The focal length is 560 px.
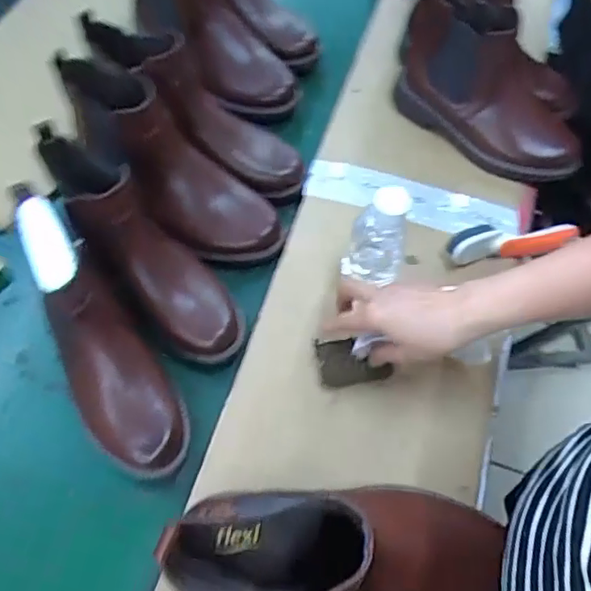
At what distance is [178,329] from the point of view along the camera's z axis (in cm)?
55.2

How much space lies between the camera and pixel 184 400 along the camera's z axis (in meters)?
0.53

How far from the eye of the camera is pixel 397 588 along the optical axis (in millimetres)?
405

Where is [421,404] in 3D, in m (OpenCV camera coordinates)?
(0.123, 0.106, 0.546)

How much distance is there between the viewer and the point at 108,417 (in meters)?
0.49

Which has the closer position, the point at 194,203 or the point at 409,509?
the point at 409,509

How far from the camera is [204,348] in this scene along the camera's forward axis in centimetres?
55.8

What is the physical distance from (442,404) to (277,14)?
558 millimetres

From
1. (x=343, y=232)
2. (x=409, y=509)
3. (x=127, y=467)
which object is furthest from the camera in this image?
(x=343, y=232)

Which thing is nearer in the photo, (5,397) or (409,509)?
(409,509)

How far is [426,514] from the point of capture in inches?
17.82

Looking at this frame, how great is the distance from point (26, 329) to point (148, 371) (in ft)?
0.54

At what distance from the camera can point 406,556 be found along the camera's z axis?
41.4cm

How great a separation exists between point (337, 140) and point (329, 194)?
5.06 inches

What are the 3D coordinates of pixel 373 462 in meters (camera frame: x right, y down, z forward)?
(0.076, 0.162, 0.545)

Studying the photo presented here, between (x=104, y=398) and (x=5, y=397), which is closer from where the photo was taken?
(x=104, y=398)

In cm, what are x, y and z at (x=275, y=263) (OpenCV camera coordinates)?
(-2.2, -3.5, 62.3)

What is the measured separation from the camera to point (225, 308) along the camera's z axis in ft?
1.91

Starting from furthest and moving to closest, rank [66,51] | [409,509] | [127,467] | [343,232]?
[343,232] → [66,51] → [127,467] → [409,509]

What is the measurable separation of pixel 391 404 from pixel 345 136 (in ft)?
1.21

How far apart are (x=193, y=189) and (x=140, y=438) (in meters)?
0.27

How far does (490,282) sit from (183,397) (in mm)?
295

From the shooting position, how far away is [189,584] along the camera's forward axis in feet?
1.07
